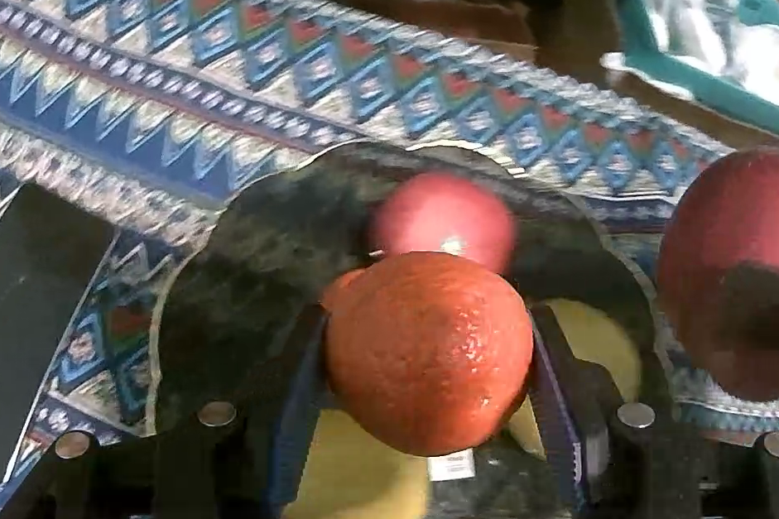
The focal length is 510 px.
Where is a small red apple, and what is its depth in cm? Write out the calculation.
Pixel: (444, 218)
Opposite edges: (380, 208), (516, 230)
Size in pixels = sqrt((516 - 380)^2 + (230 - 208)^2) = 138 px
Real size: about 6.5 cm
Distance = focal length * real size / size in pixels = 510 * 6.5 / 138 = 24.0 cm
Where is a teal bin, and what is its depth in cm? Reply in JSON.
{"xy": [715, 50], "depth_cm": 54.5}
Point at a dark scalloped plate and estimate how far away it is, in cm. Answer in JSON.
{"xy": [228, 290], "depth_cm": 25.0}
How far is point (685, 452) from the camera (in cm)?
6.5
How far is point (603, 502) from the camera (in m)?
0.06
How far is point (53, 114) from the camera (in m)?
0.25
